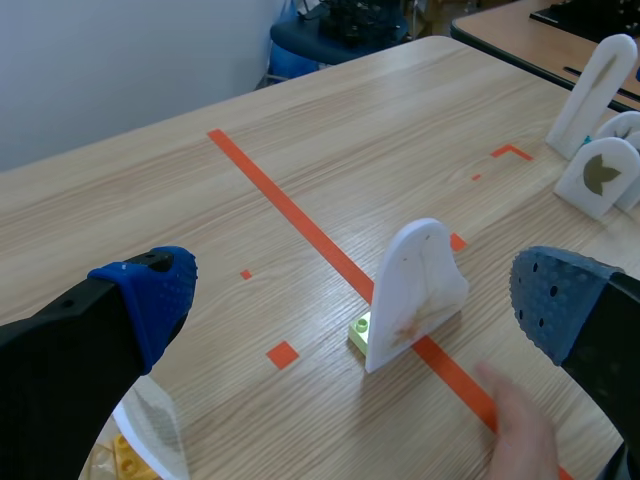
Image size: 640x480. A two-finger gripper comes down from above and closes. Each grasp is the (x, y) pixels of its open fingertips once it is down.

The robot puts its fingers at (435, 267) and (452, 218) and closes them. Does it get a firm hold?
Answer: No

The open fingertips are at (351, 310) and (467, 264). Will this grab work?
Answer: No

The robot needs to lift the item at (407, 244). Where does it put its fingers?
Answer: [[371, 240], [466, 270]]

